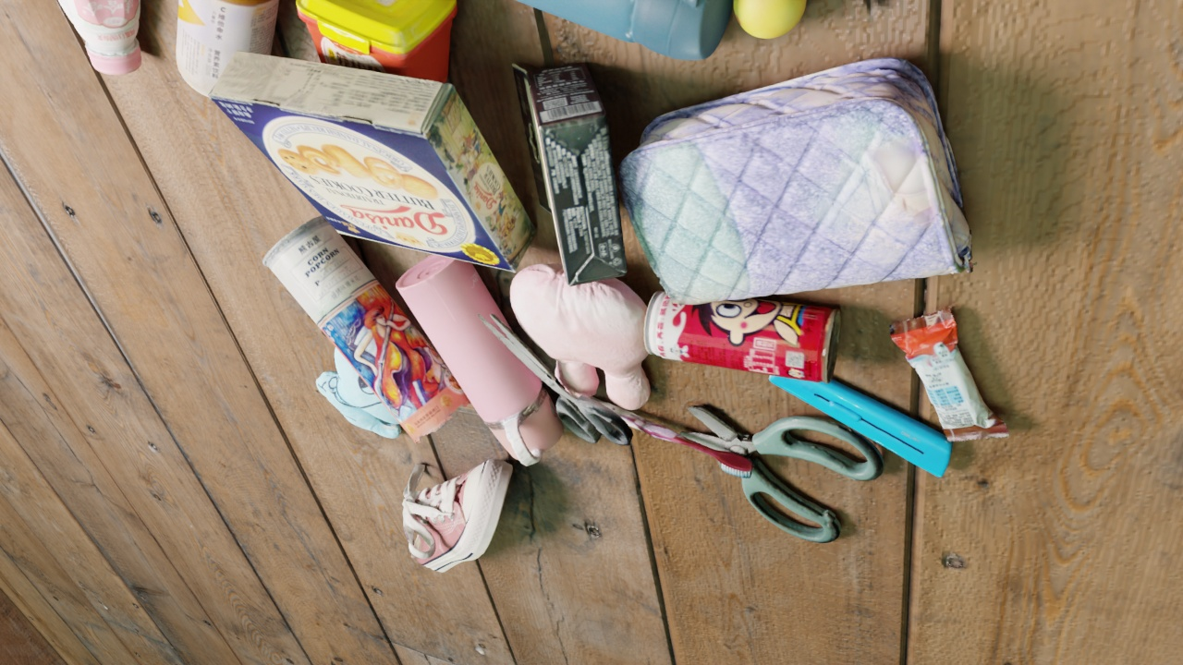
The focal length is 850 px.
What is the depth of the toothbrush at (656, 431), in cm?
73.6
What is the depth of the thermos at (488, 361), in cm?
74.0
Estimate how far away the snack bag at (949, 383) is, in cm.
57.9
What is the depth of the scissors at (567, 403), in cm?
72.4
